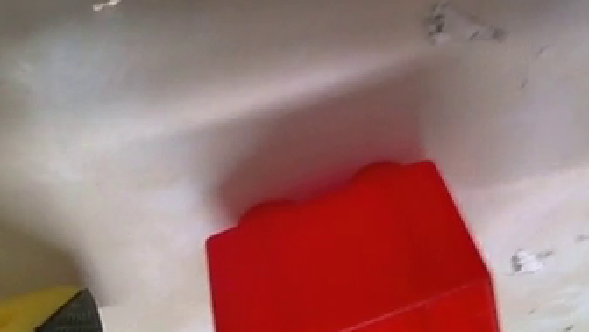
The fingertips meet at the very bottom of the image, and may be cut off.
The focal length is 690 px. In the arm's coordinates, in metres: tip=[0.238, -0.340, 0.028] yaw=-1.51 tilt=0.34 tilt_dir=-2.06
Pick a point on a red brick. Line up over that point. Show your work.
Red brick: pixel (354, 322)
Where the gripper would land: (357, 324)
Offset right in the image ≈ -0.003 m
Offset up in the image ≈ 0.015 m
Image right, in the arm's axes = (cos(yaw), sin(yaw)) = (cos(-1.51), sin(-1.51)) = (0.061, -0.998)
Image up, in the arm's axes = (-sin(yaw), cos(yaw)) = (0.998, 0.061)
Move = offset right × image right + offset up × image up = -0.003 × (0.061, -0.998) + 0.015 × (0.998, 0.061) = (0.015, 0.004) m
Goal = tip + move = (0.238, -0.340) + (0.015, 0.004) = (0.253, -0.336) m
Length of the move = √(0.015² + 0.004²) = 0.016 m
Lined up to begin with (within 0.02 m)? 0.016 < 0.02, so yes
